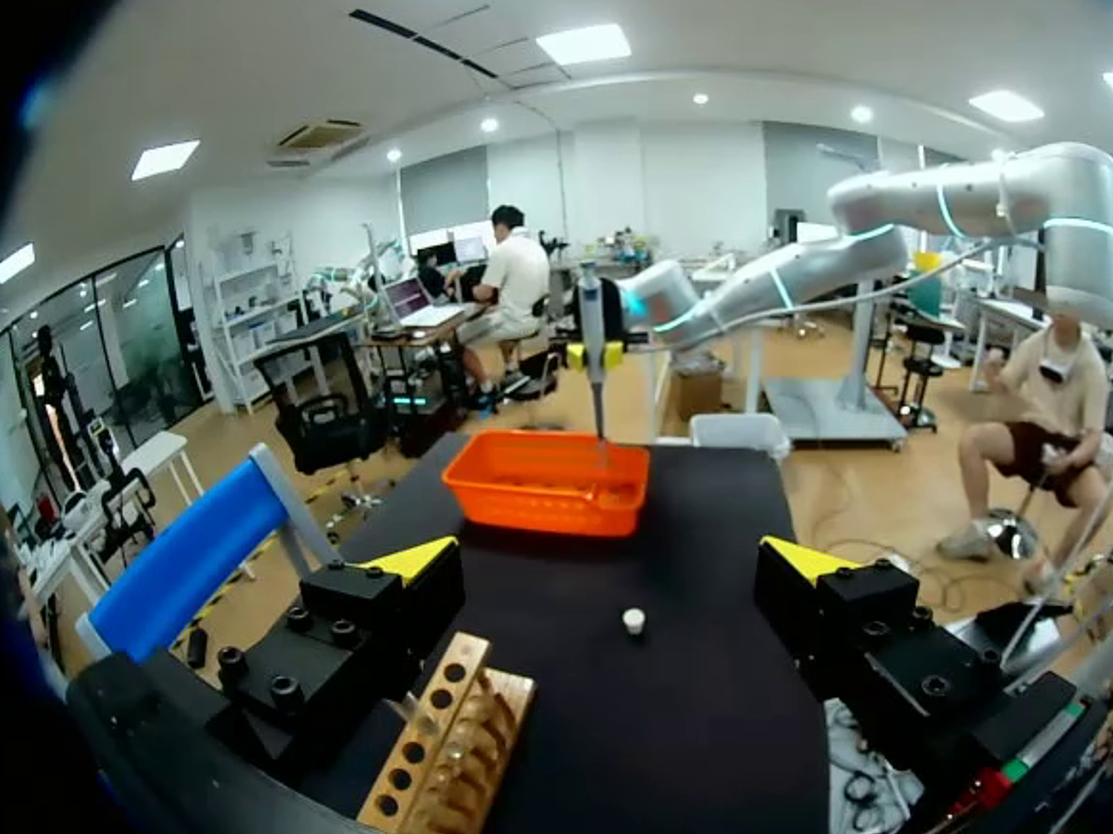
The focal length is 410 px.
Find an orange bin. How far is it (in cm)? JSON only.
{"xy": [523, 466], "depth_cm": 68.7}
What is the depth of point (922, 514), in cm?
139.8
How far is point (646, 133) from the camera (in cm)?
441.5
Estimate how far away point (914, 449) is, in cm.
186.1
